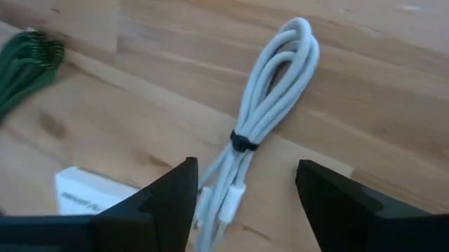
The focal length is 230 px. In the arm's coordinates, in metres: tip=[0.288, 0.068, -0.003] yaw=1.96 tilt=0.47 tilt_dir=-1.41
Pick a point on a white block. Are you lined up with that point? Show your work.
White block: pixel (89, 192)
Going straight down, the gripper lands at: (250, 165)
Error right in the picture ≈ -0.109 m
Error up in the picture ≈ -0.036 m
Picture right, in the arm's axes = (cos(yaw), sin(yaw)) = (cos(1.96), sin(1.96)) = (-0.379, 0.925)
Picture up, in the arm's axes = (-sin(yaw), cos(yaw)) = (-0.925, -0.379)
Move = error right × picture right + error up × picture up = -0.109 × (-0.379, 0.925) + (-0.036) × (-0.925, -0.379) = (0.075, -0.087) m
Goal = tip + move = (0.288, 0.068) + (0.075, -0.087) = (0.363, -0.019) m
Distance to move = √(0.075² + (-0.087)²) = 0.115 m
Lined up (within 0.02 m)? 0.115 ≥ 0.02, so no
